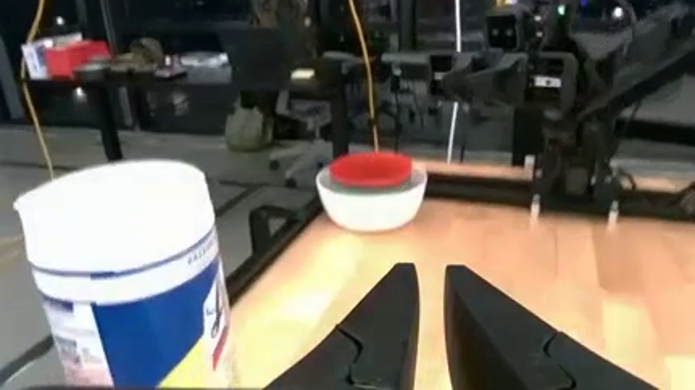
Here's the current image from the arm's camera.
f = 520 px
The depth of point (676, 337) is 484mm.
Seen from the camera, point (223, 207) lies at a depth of 2940mm.
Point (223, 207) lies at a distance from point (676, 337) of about 2653mm.
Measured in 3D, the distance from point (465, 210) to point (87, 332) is 580mm.
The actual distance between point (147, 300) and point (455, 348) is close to 253mm.
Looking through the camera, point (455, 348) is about 92mm away.
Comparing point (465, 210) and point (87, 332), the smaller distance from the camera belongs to point (87, 332).
